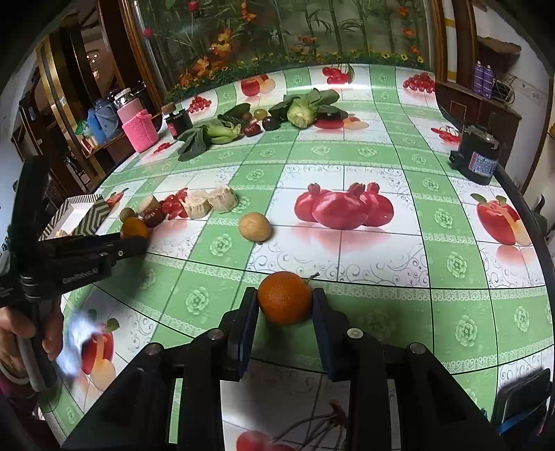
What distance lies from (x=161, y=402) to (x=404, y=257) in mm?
162

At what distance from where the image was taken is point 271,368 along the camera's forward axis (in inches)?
4.27

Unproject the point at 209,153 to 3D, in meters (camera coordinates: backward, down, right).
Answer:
(-0.307, -0.136, -0.117)

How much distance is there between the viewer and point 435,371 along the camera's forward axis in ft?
0.16

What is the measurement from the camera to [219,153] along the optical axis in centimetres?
29.8

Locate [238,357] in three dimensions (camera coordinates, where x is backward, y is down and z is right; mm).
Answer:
(-67, 43, -16)

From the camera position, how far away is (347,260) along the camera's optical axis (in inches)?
5.78

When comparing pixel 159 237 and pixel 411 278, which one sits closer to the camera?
pixel 411 278

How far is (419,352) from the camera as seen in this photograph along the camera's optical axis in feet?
0.20

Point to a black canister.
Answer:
(478, 154)

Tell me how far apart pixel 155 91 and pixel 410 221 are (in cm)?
162.3

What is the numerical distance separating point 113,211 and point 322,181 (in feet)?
1.09

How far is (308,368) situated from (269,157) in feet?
0.77

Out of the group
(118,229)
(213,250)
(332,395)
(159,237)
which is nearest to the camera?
(332,395)

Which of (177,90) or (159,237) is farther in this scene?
(177,90)

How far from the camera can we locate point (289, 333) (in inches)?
4.77

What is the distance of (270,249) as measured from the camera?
0.17 meters

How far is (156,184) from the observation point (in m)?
0.28
